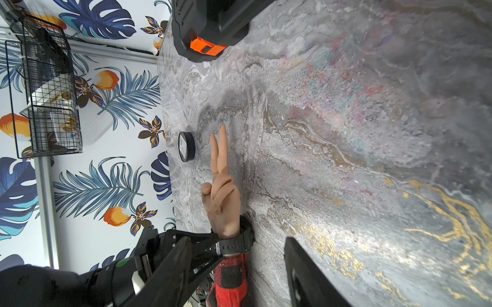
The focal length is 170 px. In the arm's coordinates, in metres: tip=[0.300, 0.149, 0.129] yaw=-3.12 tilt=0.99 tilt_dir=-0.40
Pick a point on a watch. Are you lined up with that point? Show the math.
Watch: at (236, 245)
Where the gripper would land if lowered straight down: (342, 197)
Offset right in the picture ≈ -0.130 m
Offset up in the picture ≈ -0.106 m
Picture right, in the arm's axes = (cos(yaw), sin(yaw)) = (cos(-3.12), sin(-3.12)) = (-1.000, -0.022)
Picture up, in the arm's axes = (-sin(yaw), cos(yaw)) = (0.022, -1.000)
Move = offset right · picture right + offset up · picture up = -0.130 · (-1.000, -0.022) + (-0.106) · (0.022, -1.000) = (0.128, 0.109) m
Goal = tip + move = (0.300, 0.149) + (0.128, 0.109) = (0.428, 0.258) m
Distance to move = √(0.128² + 0.109²) = 0.168 m
Lined up (within 0.02 m)? 0.168 ≥ 0.02, so no
